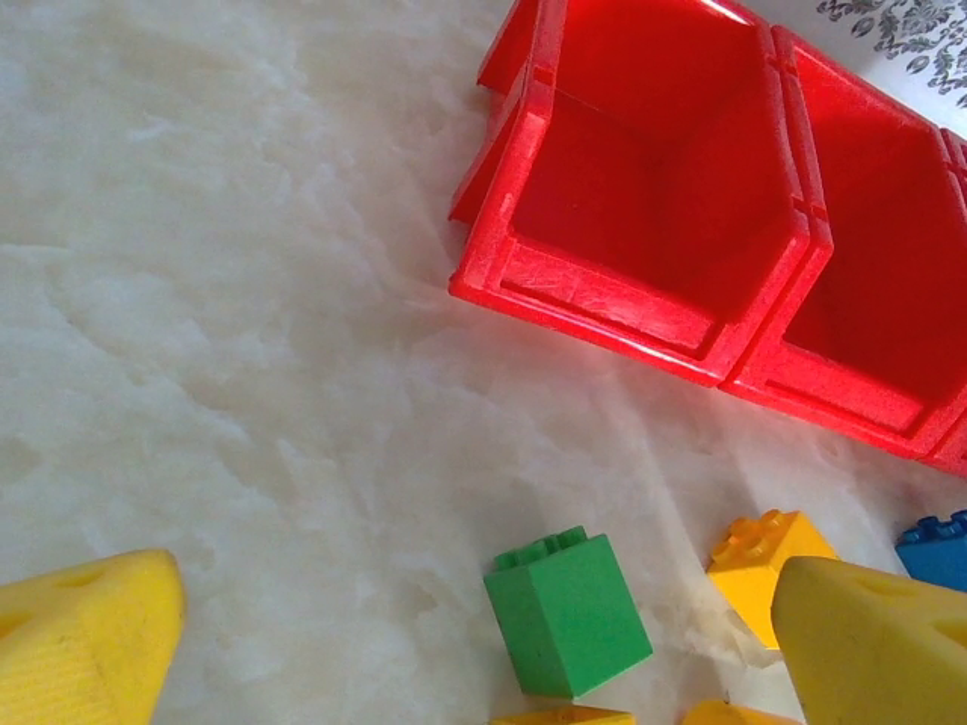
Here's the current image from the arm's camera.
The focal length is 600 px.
### Which way, left or right, should the orange lego seen at column 768, row 556 be dragged across the image to reach the green lego seen at column 567, row 612? Format: JSON
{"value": "left"}

### Would the fingertips stop short of being level with the green lego seen at column 567, row 612 if the gripper moved 3 in the way it points? Format: JSON
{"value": false}

### Would a 2 in forward shift leave the gripper's fingertips beyond the orange lego seen at column 768, row 556? Format: JSON
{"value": false}

